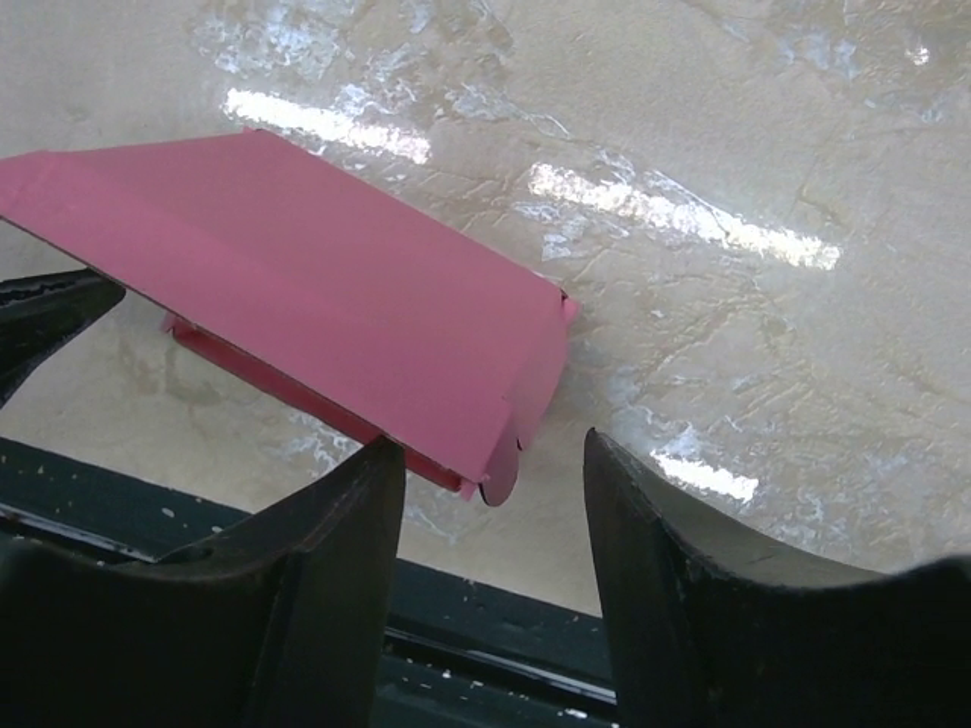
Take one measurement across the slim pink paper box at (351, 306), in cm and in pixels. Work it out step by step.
True size: about 12.8 cm
Edge pixels: (66, 153), (544, 409)
Apparent size = sqrt((544 - 66)^2 + (409 - 153)^2) = 542 px
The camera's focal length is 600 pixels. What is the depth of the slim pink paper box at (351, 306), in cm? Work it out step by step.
Distance = focal length * true size / apparent size = 600 * 12.8 / 542 = 14.2 cm
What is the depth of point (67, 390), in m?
0.25
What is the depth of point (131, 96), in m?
0.23
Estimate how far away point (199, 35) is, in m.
0.23
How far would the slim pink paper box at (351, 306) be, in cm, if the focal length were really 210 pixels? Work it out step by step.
Distance = focal length * true size / apparent size = 210 * 12.8 / 542 = 5.0 cm
